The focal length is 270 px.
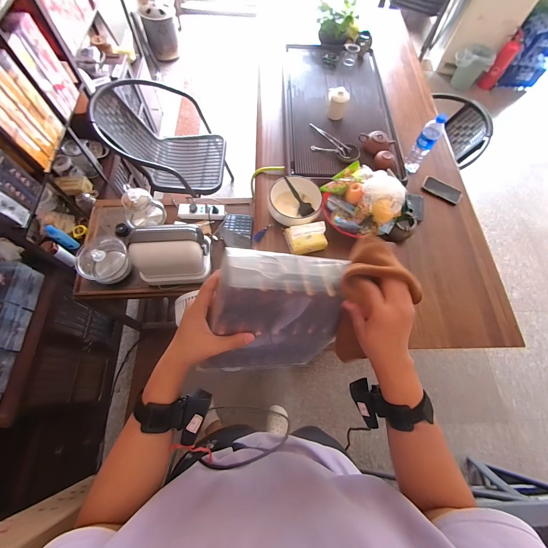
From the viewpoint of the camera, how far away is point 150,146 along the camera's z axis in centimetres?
149.6

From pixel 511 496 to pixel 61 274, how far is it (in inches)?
70.54

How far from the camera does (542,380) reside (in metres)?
1.53

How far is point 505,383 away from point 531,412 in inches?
7.21

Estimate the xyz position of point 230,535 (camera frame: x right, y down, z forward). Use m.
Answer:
(-0.041, 0.249, 0.256)

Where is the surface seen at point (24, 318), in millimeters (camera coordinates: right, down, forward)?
(-882, 156, 949)

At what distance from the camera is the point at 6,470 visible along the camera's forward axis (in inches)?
36.99

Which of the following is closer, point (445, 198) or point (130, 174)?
point (445, 198)

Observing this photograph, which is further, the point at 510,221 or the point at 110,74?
the point at 510,221

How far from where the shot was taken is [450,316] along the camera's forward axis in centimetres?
89.2

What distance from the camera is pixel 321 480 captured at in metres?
0.34

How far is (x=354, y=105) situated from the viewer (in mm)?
1205

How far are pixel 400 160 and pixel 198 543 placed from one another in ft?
4.09

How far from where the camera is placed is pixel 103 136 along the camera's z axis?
3.792 feet

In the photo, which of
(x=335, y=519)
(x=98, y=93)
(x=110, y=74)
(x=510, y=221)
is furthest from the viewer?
(x=510, y=221)

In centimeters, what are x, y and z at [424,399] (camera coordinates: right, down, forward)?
(20.5, 17.1, 36.6)

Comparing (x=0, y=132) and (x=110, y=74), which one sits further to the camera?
(x=110, y=74)

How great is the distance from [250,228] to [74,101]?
0.91 meters

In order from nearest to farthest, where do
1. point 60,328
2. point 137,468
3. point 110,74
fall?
point 137,468, point 60,328, point 110,74

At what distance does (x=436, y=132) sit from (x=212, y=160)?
1.10 m

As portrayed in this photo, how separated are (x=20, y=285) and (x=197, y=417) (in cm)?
95.4

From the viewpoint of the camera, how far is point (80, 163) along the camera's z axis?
51.16 inches

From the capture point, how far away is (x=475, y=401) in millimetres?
1461
